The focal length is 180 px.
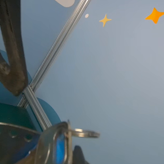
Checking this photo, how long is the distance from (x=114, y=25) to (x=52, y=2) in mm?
306

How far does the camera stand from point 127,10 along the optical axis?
26.45 inches

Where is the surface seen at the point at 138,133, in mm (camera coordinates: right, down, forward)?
(160, 135, 548)

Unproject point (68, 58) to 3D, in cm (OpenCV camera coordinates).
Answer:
(-6.7, -11.1, 82.7)

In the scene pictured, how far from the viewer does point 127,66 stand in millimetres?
617

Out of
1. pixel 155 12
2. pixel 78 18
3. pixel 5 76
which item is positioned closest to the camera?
pixel 5 76

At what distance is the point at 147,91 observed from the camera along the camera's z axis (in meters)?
0.55

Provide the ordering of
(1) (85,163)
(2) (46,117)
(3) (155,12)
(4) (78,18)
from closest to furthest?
(1) (85,163) < (3) (155,12) < (2) (46,117) < (4) (78,18)

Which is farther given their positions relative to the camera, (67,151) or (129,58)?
(129,58)

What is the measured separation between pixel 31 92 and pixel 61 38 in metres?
0.29

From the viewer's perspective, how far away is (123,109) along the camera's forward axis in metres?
0.59

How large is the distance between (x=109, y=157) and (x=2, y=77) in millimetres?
530

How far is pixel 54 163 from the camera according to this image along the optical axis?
0.300 feet

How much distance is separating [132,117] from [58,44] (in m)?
0.49

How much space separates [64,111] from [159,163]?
0.38m

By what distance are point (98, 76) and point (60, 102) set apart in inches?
8.21

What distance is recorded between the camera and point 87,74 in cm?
72.6

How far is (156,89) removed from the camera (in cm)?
53.8

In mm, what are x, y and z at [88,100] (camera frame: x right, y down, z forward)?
(24, 62, 692)

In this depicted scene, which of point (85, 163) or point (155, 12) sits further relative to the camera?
point (155, 12)

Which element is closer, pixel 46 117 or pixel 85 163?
pixel 85 163

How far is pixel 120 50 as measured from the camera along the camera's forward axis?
2.137ft

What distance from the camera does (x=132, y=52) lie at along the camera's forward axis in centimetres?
61.8
